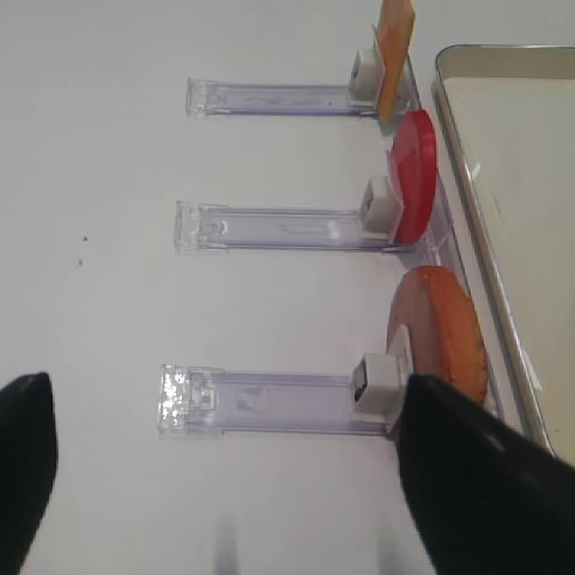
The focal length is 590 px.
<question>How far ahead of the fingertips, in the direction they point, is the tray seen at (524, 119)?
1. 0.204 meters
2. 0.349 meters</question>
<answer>2</answer>
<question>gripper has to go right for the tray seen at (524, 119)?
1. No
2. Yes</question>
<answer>2</answer>
